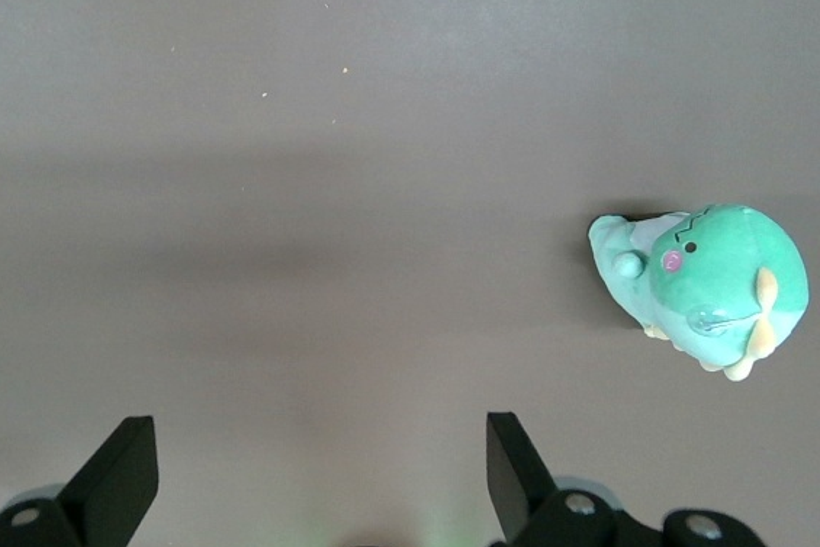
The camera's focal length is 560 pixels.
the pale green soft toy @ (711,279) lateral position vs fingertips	right: 27 cm
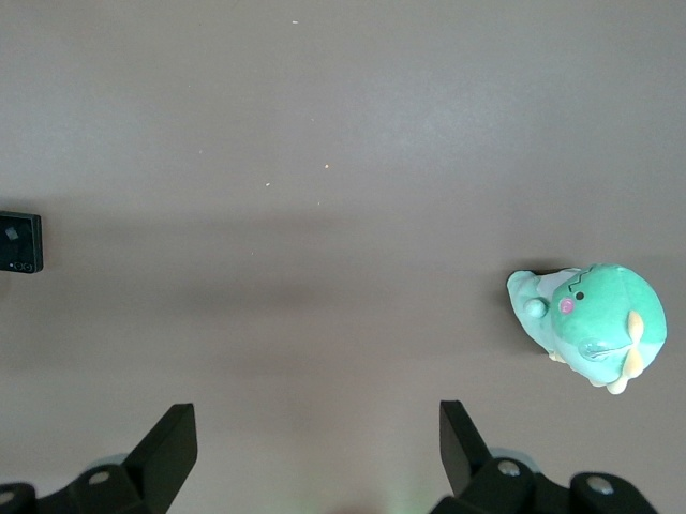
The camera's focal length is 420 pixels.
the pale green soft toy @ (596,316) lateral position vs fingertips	right: 26 cm
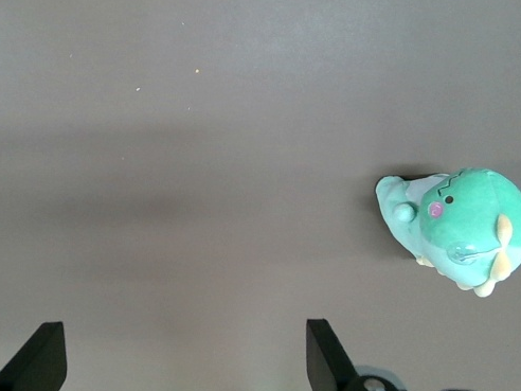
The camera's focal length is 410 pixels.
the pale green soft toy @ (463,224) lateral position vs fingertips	right: 26 cm
